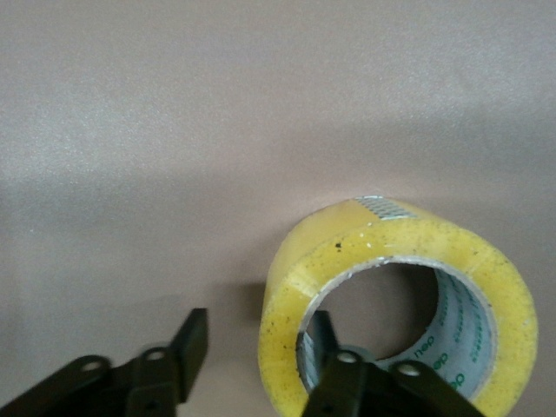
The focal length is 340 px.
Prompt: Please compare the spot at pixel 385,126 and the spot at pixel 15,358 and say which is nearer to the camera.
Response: the spot at pixel 385,126

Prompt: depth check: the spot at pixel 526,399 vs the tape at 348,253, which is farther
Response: the spot at pixel 526,399

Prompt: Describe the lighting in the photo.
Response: dim, with soft shadows

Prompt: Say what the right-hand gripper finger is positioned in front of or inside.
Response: the hole of the tape roll

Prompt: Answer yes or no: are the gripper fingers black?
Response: Yes, the gripper fingers are black.

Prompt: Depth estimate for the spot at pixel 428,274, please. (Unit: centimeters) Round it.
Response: approx. 17 centimetres

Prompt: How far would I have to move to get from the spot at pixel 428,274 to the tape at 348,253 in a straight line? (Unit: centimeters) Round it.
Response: approx. 8 centimetres

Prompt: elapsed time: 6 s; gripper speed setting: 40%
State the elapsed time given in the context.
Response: 6 s

